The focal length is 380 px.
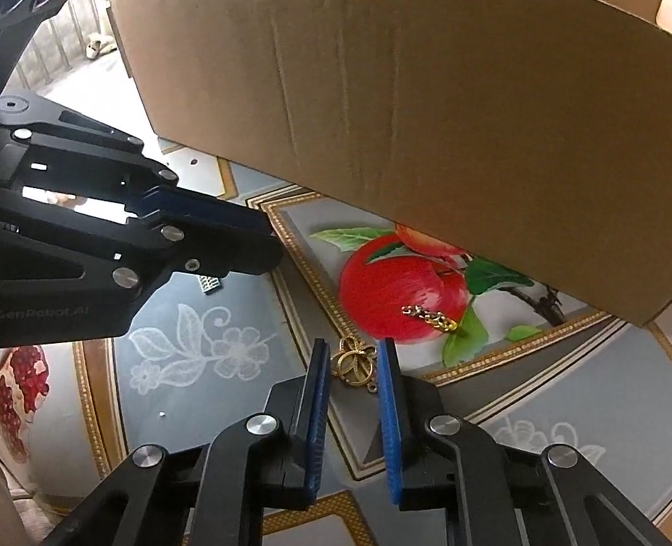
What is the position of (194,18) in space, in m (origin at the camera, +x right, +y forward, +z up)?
(-0.060, 0.123, 0.103)

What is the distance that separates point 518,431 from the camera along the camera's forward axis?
0.359 feet

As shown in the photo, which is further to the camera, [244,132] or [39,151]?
[244,132]

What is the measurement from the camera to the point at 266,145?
16.8 centimetres

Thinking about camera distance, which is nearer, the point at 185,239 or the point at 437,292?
the point at 185,239

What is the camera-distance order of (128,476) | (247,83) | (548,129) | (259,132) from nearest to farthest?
(128,476) → (548,129) → (247,83) → (259,132)

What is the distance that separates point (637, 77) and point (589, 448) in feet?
0.389

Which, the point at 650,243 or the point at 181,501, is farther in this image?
the point at 650,243

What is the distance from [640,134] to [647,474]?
11.8 centimetres

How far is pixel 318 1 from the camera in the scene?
95 mm

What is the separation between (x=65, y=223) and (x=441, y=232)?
0.448ft

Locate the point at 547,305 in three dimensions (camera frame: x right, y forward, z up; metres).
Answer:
(0.085, 0.136, -0.014)

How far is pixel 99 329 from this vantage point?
83 mm

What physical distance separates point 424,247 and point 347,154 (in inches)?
1.96

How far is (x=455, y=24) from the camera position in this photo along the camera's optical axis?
3.20 inches

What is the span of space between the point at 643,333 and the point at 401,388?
118 mm

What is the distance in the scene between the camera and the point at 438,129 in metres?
0.113

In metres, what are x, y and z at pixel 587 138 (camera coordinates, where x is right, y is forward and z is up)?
(0.070, 0.085, 0.038)

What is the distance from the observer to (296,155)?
162mm

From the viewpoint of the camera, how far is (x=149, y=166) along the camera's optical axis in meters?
0.128

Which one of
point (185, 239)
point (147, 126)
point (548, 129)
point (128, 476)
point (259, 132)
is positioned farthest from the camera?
point (147, 126)

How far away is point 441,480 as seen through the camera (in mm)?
67

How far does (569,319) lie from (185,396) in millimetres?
150
